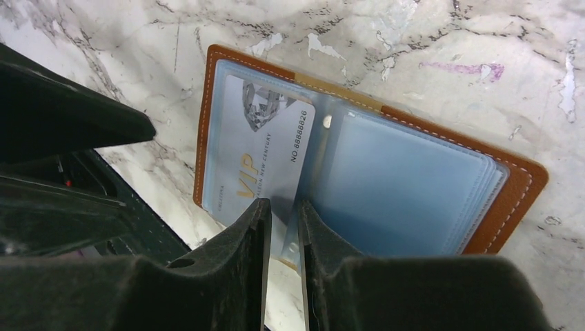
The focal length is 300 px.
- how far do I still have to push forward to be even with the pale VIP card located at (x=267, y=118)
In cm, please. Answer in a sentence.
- The along-axis distance from the fingertips to the pale VIP card located at (x=267, y=118) works out to 2.8 cm.
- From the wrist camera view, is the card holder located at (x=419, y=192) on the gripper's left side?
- no
